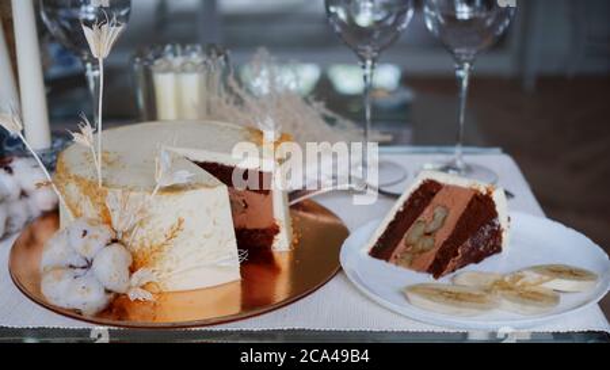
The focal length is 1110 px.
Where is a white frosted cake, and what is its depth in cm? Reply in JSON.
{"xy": [178, 212], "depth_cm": 78.4}
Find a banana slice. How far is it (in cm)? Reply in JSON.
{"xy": [450, 298], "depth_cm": 74.2}
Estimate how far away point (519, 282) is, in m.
0.77
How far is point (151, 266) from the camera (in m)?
0.78
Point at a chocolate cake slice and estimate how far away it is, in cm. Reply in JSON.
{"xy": [442, 225], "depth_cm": 83.3}
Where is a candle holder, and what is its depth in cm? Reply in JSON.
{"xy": [176, 79], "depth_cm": 103.5}
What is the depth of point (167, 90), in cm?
104.1
